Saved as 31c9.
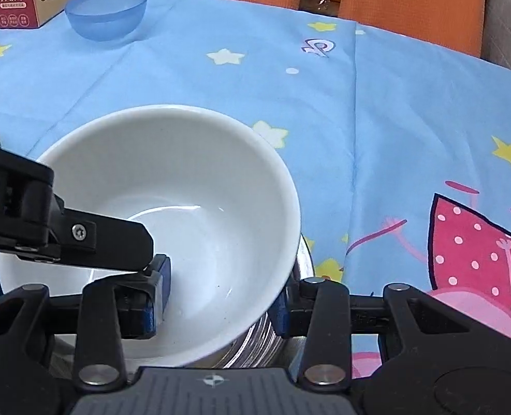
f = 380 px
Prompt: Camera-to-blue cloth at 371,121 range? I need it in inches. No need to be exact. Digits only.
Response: 13

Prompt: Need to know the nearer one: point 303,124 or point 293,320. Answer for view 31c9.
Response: point 293,320

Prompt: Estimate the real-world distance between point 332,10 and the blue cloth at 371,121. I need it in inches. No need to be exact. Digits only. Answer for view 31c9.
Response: 36

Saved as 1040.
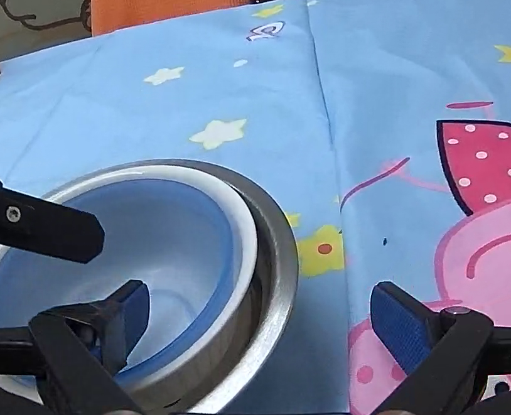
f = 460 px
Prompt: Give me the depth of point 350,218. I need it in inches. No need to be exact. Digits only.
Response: 8

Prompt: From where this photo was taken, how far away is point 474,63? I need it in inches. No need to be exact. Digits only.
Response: 13

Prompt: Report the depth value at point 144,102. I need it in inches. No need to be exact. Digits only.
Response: 15

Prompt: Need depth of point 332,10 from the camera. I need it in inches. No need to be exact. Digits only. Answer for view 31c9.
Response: 42

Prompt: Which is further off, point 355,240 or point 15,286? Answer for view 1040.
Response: point 355,240

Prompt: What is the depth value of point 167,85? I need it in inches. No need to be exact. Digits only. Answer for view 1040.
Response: 15

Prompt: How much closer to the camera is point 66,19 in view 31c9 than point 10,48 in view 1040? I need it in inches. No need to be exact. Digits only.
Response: 45

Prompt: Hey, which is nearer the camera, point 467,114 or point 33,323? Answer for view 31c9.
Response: point 33,323

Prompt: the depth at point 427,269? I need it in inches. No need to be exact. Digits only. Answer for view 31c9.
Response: 9

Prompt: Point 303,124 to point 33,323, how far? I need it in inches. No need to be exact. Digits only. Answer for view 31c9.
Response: 11

